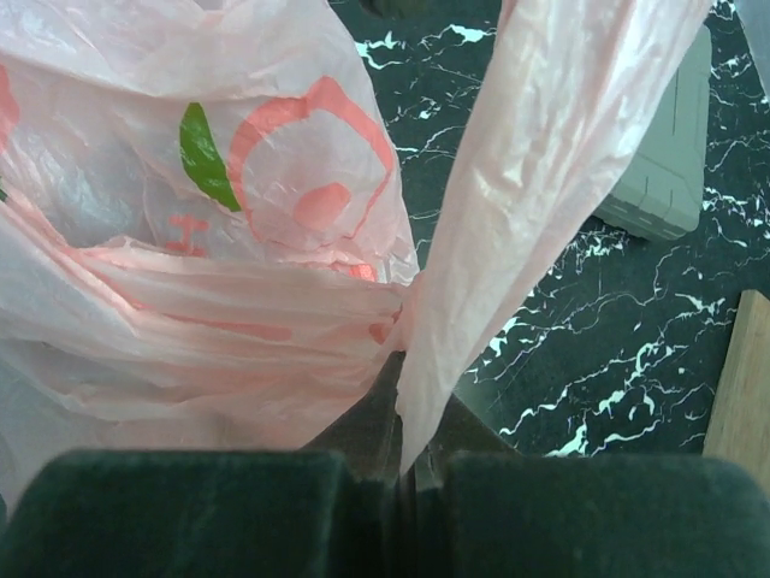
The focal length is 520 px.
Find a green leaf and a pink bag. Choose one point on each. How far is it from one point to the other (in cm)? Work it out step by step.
Green leaf: pixel (201, 159), depth ≈ 19.7 cm
Pink bag: pixel (152, 155), depth ≈ 19.4 cm
Gap in the image plane ≈ 1.8 cm
Depth gap = 19.7 - 19.4 = 0.3 cm
Total distance = √(gap in the image plane² + depth gap²) = √(1.8² + 0.3²) = 1.8 cm
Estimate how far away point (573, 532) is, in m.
0.03
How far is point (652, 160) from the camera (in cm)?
39.0
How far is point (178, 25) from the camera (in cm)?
18.8
